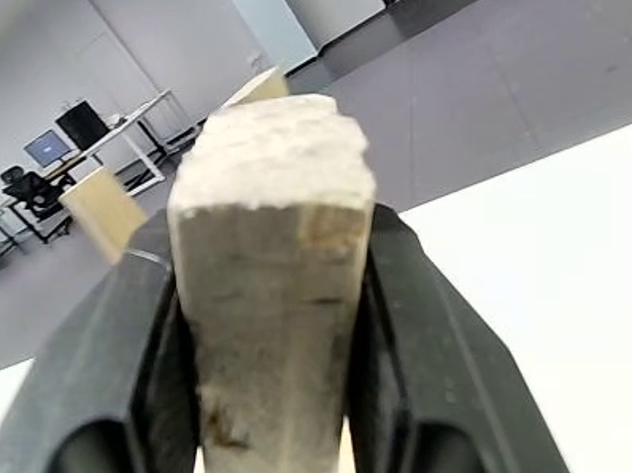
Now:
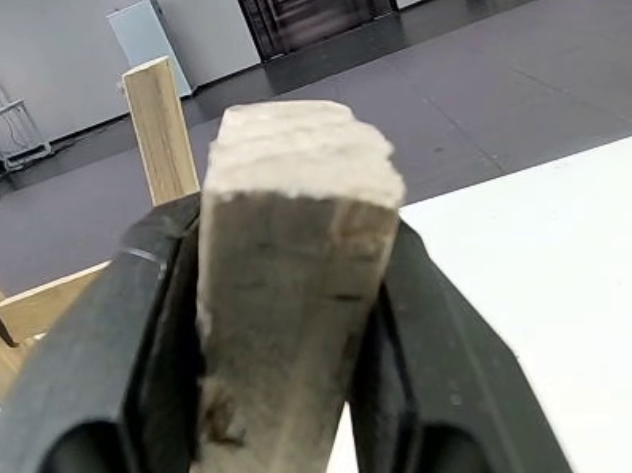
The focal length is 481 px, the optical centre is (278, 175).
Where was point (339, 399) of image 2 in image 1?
on the gripper
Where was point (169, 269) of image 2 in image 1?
on the gripper
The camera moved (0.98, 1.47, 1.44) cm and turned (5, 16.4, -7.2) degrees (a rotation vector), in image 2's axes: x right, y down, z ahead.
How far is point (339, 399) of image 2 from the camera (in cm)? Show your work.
Same point in image 1: it moves with the camera, so can't triangulate
Estimated depth ≈ 7.2 cm
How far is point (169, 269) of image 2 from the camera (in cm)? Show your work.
Same point in image 1: it moves with the camera, so can't triangulate
Estimated depth ≈ 6.7 cm
